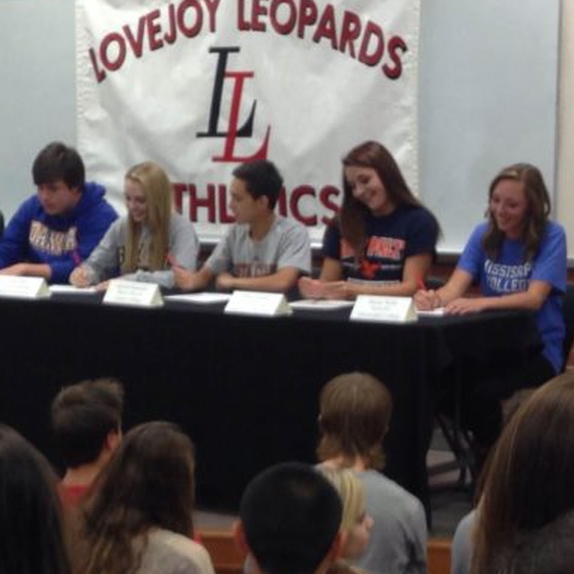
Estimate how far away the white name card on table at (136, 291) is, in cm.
525.8
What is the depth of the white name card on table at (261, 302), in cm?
503.5
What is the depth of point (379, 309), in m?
4.840
